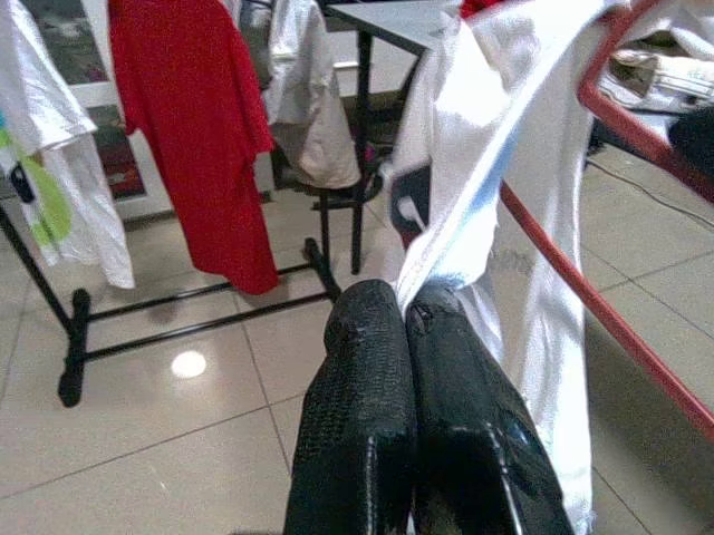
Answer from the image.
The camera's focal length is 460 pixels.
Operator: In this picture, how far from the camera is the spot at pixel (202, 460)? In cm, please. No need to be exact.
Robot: I'd estimate 88 centimetres.
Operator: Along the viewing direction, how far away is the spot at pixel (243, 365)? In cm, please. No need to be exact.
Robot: The camera is 106 centimetres from the spot at pixel (243, 365).
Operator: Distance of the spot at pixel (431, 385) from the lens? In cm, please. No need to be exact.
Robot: Approximately 6 centimetres.
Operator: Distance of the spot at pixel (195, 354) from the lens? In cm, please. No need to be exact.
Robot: That's 108 centimetres.
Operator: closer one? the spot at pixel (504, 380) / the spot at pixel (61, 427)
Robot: The spot at pixel (504, 380), it seems.
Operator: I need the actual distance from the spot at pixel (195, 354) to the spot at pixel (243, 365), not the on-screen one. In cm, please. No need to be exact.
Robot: I get 12 centimetres.
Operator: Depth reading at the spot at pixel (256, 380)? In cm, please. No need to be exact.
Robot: I'd estimate 103 centimetres.
